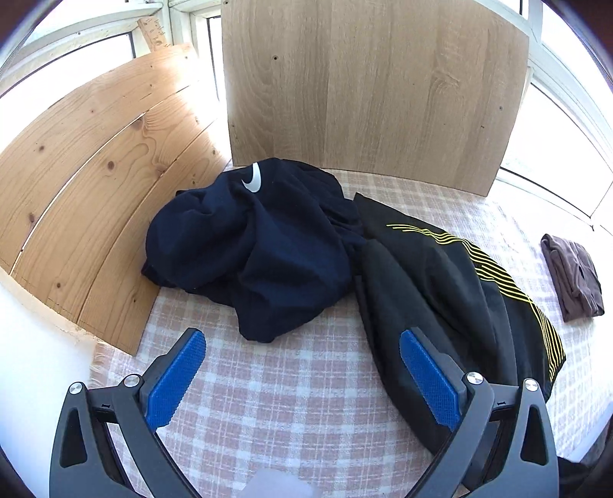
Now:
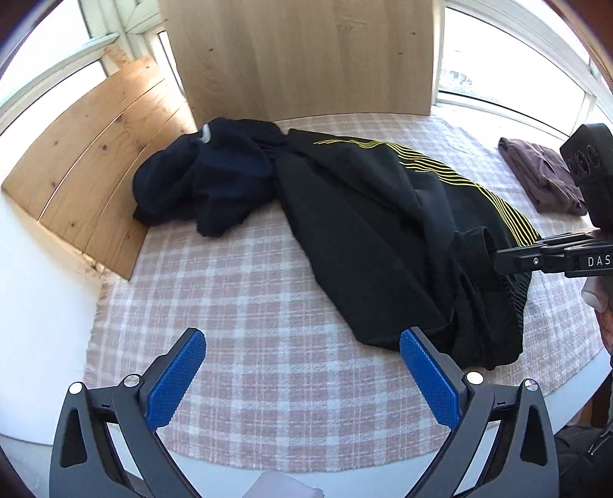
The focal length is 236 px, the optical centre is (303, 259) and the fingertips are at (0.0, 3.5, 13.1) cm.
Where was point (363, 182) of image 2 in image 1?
[441, 295]
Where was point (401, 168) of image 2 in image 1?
[478, 278]
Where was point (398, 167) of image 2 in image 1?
[475, 277]
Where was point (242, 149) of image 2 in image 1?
[312, 225]
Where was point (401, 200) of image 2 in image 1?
[478, 328]
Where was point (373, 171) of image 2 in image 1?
[455, 286]
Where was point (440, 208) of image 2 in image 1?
[506, 335]
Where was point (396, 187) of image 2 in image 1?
[475, 311]
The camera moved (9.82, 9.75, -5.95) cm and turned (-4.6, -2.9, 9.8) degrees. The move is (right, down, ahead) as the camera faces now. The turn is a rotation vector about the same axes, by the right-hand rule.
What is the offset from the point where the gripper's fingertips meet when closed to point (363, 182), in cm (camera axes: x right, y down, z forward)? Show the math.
In image 1: (441, 295)
Lens distortion: too large to triangulate
Estimated depth ≈ 28.9 cm
Right of the camera ≈ 7.8 cm
Down from the camera ≈ -10.0 cm
Offset = (right, down, depth) - fingertips = (7.8, -10.0, 28.9) - (0.0, 3.5, 13.1) = (7.8, -13.5, 15.8) cm
Between the fingers? no
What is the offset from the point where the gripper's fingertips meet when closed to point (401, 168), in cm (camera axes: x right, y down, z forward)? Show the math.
In image 1: (478, 278)
Lens distortion: too large to triangulate
Estimated depth ≈ 28.9 cm
Right of the camera ≈ 13.6 cm
Down from the camera ≈ -12.6 cm
Offset = (right, down, depth) - fingertips = (13.6, -12.6, 28.9) - (0.0, 3.5, 13.1) = (13.6, -16.1, 15.8) cm
Between the fingers? no
